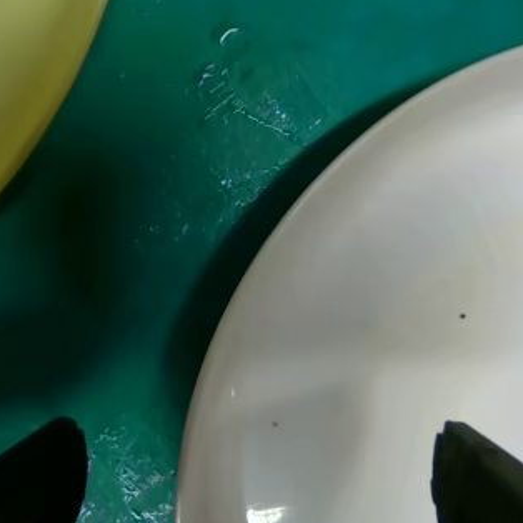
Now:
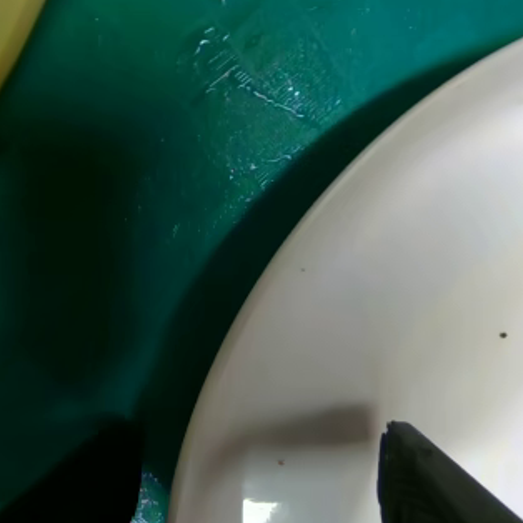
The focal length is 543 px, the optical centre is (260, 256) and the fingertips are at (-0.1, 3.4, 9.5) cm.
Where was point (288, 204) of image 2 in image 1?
[277, 204]
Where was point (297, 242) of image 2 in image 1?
[283, 237]
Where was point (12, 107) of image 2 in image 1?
[54, 132]
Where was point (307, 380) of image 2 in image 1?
[294, 353]
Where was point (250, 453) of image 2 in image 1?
[246, 419]
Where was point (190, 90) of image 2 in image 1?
[196, 115]
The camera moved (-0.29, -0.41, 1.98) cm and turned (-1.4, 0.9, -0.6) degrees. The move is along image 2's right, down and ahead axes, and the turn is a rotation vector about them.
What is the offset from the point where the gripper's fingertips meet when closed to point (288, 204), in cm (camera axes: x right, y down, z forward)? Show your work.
In image 1: (277, 204)
Lens distortion: small
Without the rotation = (277, 204) rotated by (1.4, -0.9, 0.6) degrees = (269, 191)
Disparity in x = 269 − 288 = -19 px
Pixels from centre = 269 − 260 = 9 px
Depth = (focal length × move right − pixels from centre × move ahead) / disparity = (543 × (-0.29) − 9 × 1.98) / (-19) = (-157.47 − 17.82) / (-19) = -175.29 / (-19) = 9.2 cm
Right of the camera = (x − centre x) × depth / focal length = (288 − 260) × 9.2 / 543 = 0.5 cm
Down from the camera = (y − centre y) × depth / focal length = (204 − 256) × 9.2 / 543 = -0.9 cm
Offset = (right, down, depth) − fingertips = (0.5, -0.9, 9.2) − (-0.1, 3.4, 9.5) = (0.6, -4.3, -0.3) cm
Between the fingers? no
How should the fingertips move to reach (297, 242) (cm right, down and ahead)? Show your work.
In image 1: (283, 237)
Lens distortion: small
Without the rotation = (283, 237) rotated by (1.4, -0.9, 0.6) degrees = (275, 224)
Disparity in x = 275 − 297 = -22 px
Pixels from centre = 275 − 260 = 15 px
Depth = (focal length × move right − pixels from centre × move ahead) / disparity = (543 × (-0.29) − 15 × 1.98) / (-22) = (-157.47 − 29.7) / (-22) = -187.17 / (-22) = 8.5 cm
Right of the camera = (x − centre x) × depth / focal length = (297 − 260) × 8.5 / 543 = 0.6 cm
Down from the camera = (y − centre y) × depth / focal length = (242 − 256) × 8.5 / 543 = -0.2 cm
Offset = (right, down, depth) − fingertips = (0.6, -0.2, 8.5) − (-0.1, 3.4, 9.5) = (0.7, -3.6, -1.0) cm
Between the fingers? no
